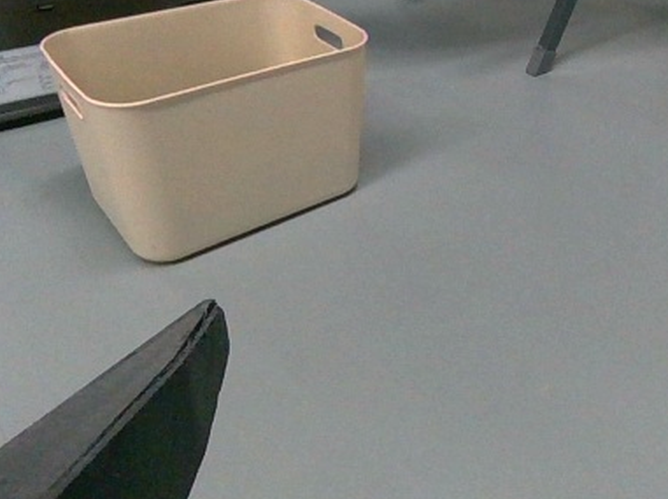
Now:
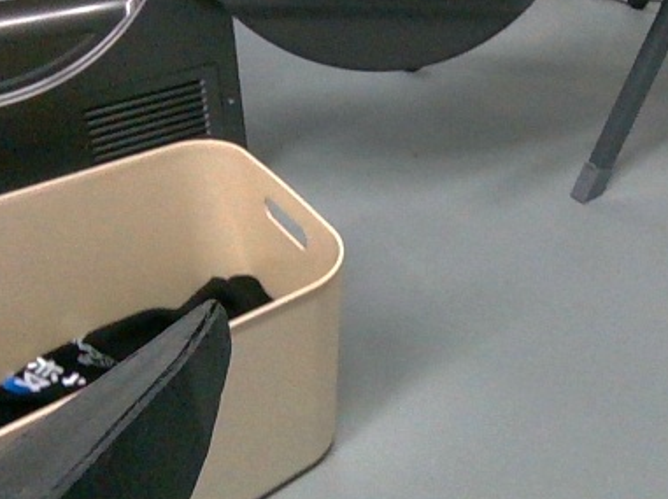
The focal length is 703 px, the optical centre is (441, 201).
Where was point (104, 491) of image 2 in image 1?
on the gripper
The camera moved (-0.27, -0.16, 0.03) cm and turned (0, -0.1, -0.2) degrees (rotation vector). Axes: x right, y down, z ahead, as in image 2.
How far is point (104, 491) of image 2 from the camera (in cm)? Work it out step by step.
In image 1: it moves with the camera, so can't triangulate
Estimated depth ≈ 7.0 cm
